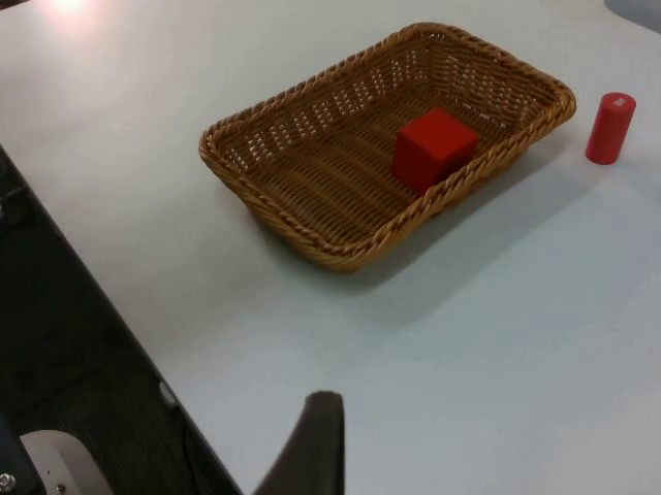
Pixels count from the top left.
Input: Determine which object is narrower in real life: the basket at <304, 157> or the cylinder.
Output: The cylinder.
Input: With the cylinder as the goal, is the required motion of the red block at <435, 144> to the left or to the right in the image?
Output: Right.
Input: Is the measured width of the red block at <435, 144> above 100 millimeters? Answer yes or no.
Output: No.
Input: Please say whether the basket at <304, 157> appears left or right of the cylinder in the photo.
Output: Left.
